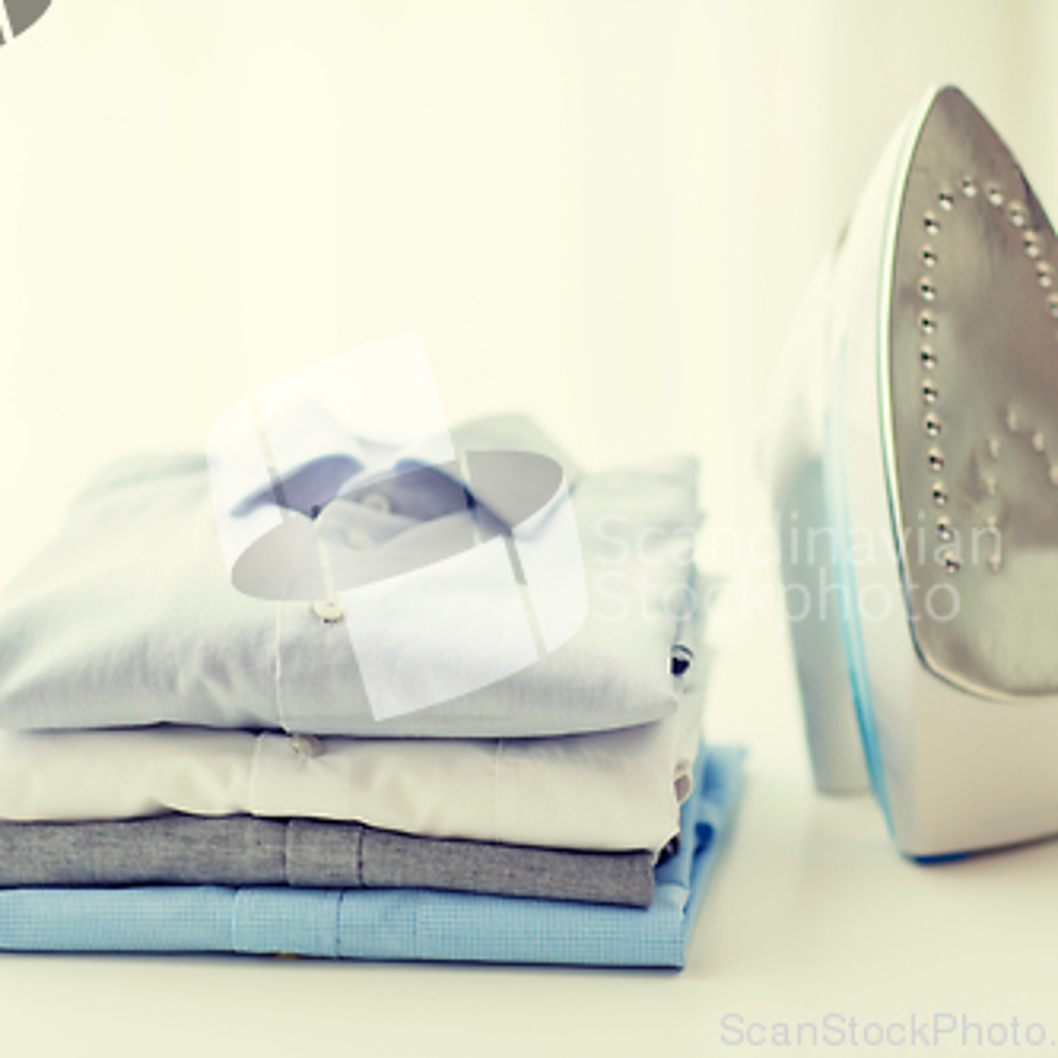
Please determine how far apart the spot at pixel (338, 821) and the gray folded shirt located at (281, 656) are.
about 2.4 in

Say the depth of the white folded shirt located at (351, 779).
about 25.8 in

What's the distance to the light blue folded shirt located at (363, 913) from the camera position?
about 25.9 in

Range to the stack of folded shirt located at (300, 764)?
about 25.8 in

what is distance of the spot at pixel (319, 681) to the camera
about 25.3 in

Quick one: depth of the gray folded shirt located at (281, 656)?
about 25.4 in

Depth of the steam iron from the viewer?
about 27.9 in

